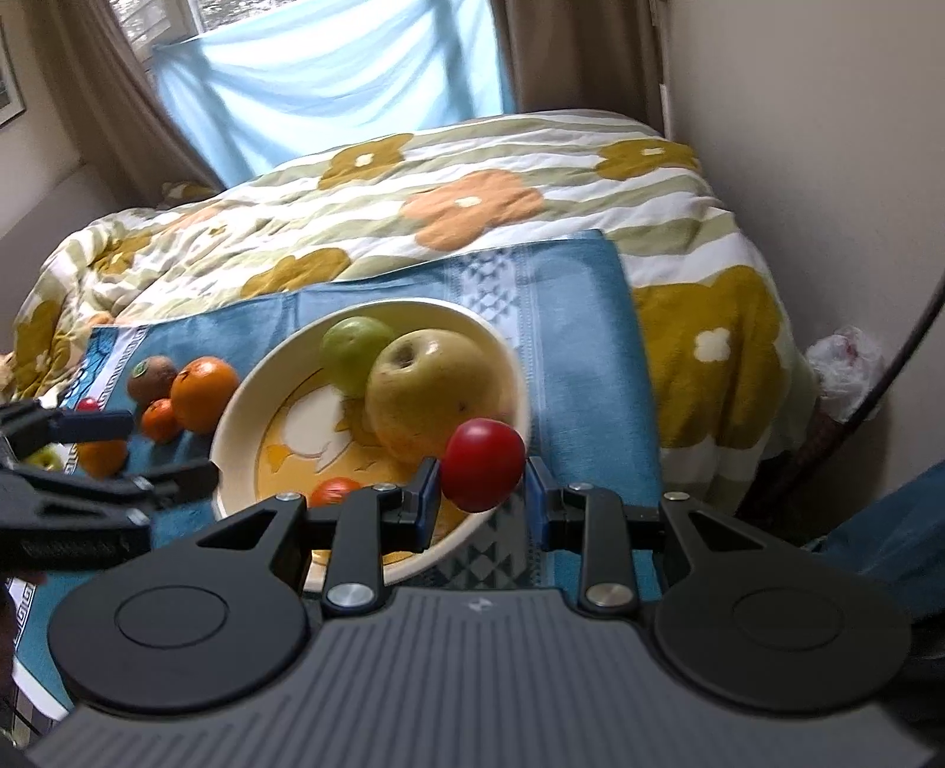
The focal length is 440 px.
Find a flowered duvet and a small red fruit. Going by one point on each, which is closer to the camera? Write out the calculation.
Flowered duvet: at (378, 206), depth ≈ 91.0 cm
Small red fruit: at (484, 459), depth ≈ 13.6 cm
Comparison: 13.6 < 91.0
Closer to the camera: small red fruit
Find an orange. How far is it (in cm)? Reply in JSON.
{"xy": [201, 390], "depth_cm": 27.9}
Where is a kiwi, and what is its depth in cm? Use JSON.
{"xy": [152, 377], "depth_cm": 32.4}
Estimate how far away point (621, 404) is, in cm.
24.4
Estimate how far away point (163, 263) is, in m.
1.007
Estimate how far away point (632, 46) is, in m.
1.047
